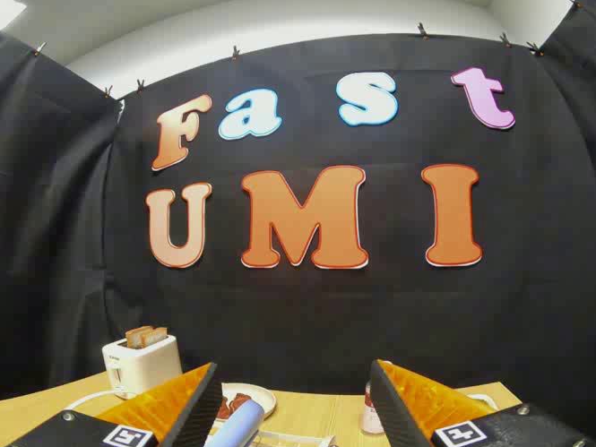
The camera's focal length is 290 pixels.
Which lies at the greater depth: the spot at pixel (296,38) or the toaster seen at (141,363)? The spot at pixel (296,38).
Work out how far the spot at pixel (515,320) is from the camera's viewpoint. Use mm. 588 mm.
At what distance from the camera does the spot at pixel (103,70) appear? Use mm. 1084 mm.
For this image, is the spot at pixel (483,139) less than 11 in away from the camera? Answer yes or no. No.
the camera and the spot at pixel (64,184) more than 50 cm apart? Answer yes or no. Yes.
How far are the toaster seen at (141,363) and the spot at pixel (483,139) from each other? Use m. 1.086 m.
